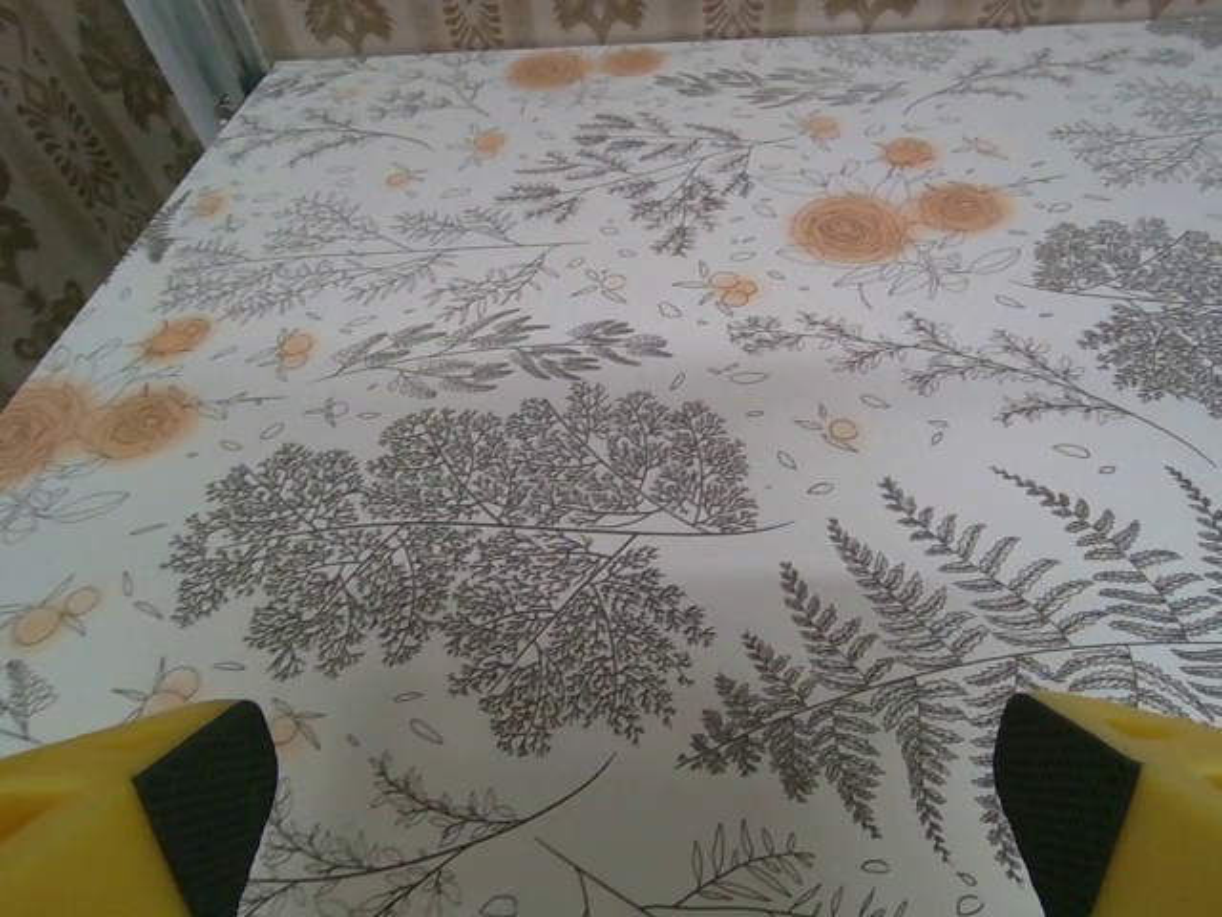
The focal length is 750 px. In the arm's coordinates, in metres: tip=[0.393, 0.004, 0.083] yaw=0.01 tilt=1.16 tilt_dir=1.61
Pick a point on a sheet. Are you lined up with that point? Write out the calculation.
Sheet: pixel (634, 440)
Where the gripper would land if lowered straight down: (654, 859)
Gap right in the picture ~ -0.002 m
Gap up in the picture ~ 0.107 m
Picture right, in the arm's axes = (cos(yaw), sin(yaw)) = (cos(0.01), sin(0.01)) = (1.000, 0.010)
Picture up, in the arm's axes = (-sin(yaw), cos(yaw)) = (-0.010, 1.000)
Move = gap right * picture right + gap up * picture up = -0.002 * (1.000, 0.010) + 0.107 * (-0.010, 1.000) = (-0.003, 0.107) m
Goal = tip + move = (0.393, 0.004) + (-0.003, 0.107) = (0.390, 0.111) m
Length of the move = sqrt((-0.003)**2 + 0.107**2) = 0.107 m
Lined up (within 0.02 m)? 0.107 >= 0.02, so no
